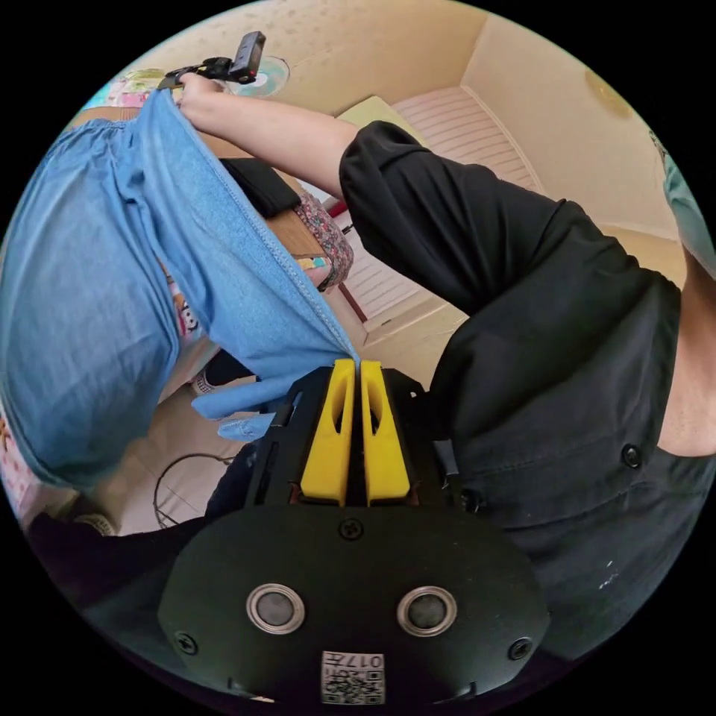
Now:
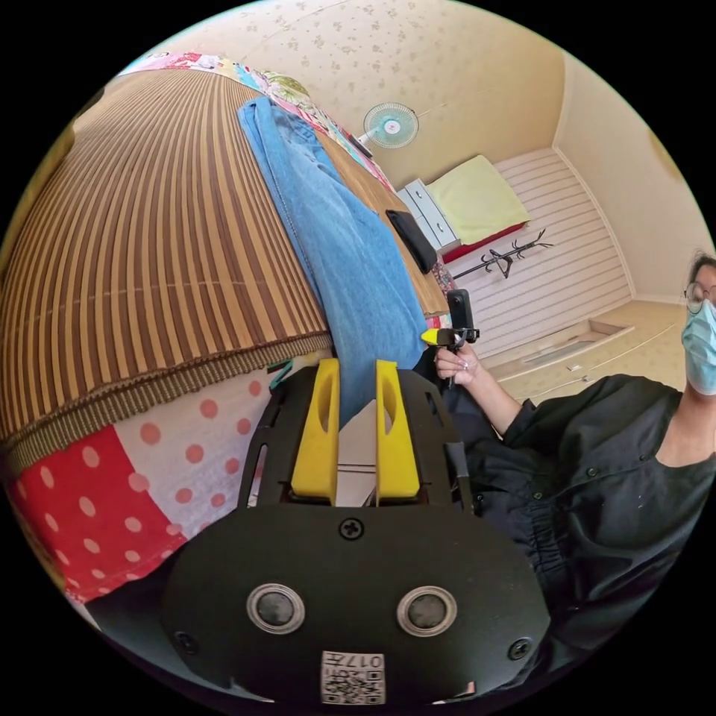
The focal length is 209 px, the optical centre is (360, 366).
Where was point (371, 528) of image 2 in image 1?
on the gripper
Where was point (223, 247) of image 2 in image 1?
out of view
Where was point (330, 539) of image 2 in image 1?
on the gripper
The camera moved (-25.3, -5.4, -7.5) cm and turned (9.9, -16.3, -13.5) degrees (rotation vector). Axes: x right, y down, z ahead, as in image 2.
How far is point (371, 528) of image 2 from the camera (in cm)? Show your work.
In image 1: it moves with the camera, so can't triangulate
Estimated depth ≈ 4.6 cm
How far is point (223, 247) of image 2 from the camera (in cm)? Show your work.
In image 1: out of view, so can't triangulate
Estimated depth ≈ 10.9 cm
